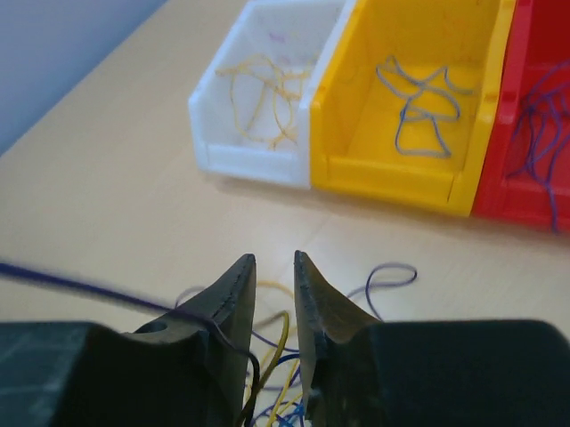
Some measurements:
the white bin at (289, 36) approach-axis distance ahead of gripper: 304 mm.
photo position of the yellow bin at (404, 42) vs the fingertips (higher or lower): Higher.
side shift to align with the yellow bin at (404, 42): 115 mm right.
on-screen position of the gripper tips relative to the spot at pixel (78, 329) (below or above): Above.
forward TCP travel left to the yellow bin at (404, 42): 247 mm.
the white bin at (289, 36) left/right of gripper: Right.
